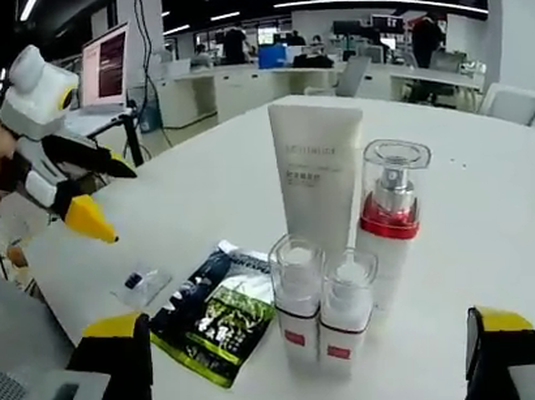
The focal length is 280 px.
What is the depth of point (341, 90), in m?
2.12
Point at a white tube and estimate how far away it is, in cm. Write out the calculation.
Pixel: (315, 185)
Edge pixels: (280, 184), (357, 186)
Span in the image = √((357 - 280)² + (186 - 184)²) = 77 px
Physical span ≈ 5.2 cm
Depth = focal length · physical span / span in the image = 280 · 5.2 / 77 = 18.9 cm
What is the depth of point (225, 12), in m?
4.91
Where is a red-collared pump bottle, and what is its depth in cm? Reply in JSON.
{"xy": [388, 223], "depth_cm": 15.9}
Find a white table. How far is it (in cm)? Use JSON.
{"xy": [519, 245], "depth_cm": 29.6}
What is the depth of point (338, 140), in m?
0.16
